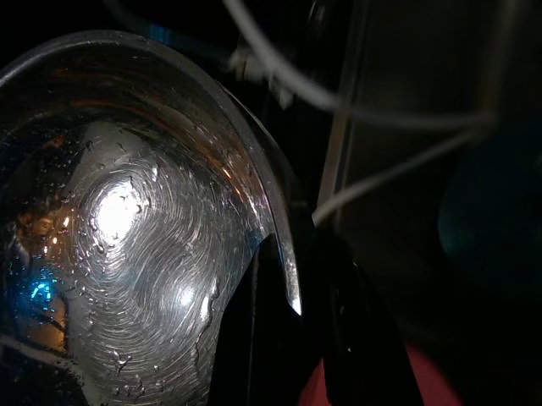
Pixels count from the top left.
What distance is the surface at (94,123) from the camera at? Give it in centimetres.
roughly 15.2 centimetres
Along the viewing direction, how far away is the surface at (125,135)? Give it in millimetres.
roughly 150 millimetres
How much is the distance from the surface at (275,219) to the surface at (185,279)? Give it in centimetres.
roughly 7.0 centimetres
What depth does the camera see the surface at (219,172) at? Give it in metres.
roughly 0.129 metres
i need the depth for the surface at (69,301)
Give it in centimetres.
roughly 16.0 centimetres
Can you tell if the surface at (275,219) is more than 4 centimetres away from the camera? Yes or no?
yes
